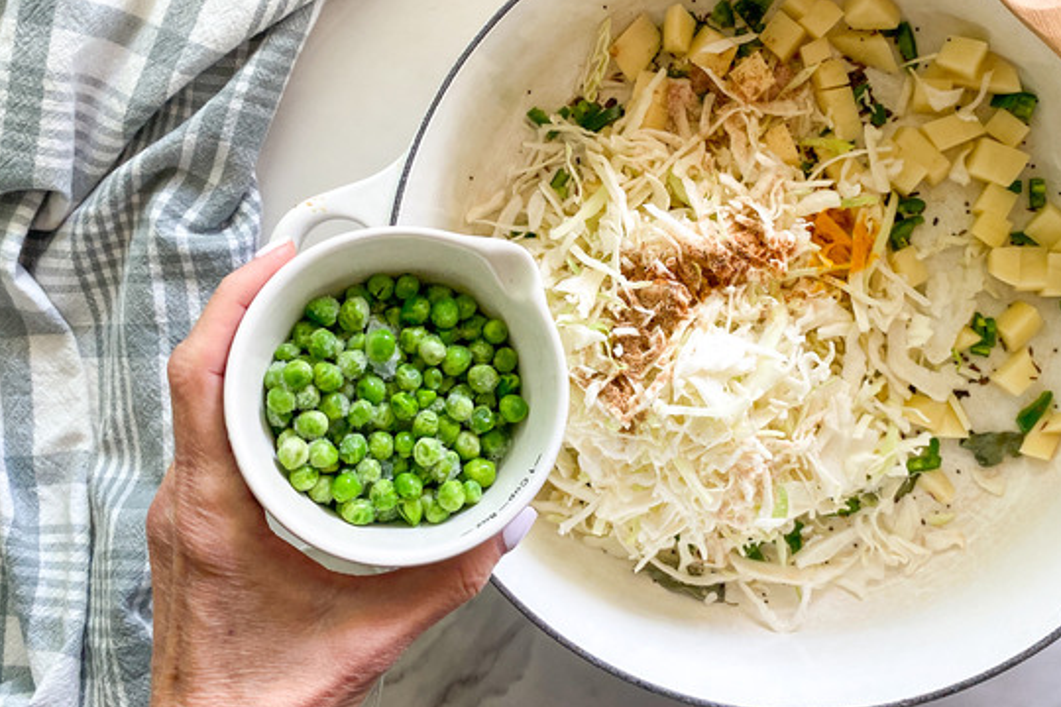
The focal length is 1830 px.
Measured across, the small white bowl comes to 10.2cm.
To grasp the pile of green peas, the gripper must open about 7.5cm.
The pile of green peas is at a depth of 54.5cm.
